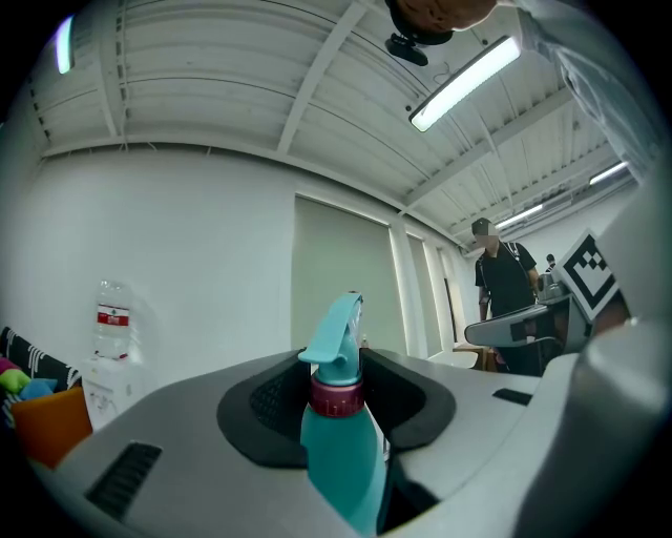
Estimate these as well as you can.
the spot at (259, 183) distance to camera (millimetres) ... 1329
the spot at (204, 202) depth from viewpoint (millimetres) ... 1019
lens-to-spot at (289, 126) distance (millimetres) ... 1109
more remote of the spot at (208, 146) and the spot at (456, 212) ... spot at (456, 212)
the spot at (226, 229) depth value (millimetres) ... 1063
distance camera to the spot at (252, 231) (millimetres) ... 1164
